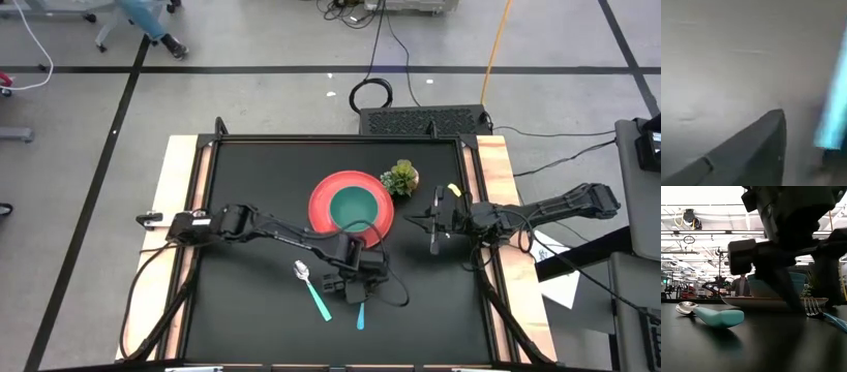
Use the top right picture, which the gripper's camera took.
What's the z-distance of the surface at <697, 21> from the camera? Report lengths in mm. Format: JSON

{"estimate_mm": 146}

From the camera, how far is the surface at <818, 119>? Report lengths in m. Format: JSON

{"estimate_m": 0.129}

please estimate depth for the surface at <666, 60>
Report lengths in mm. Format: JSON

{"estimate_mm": 152}

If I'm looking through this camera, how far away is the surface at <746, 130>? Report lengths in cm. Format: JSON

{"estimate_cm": 9.2}

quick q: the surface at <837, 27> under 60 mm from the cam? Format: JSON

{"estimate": false}

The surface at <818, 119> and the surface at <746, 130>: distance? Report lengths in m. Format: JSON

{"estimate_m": 0.045}

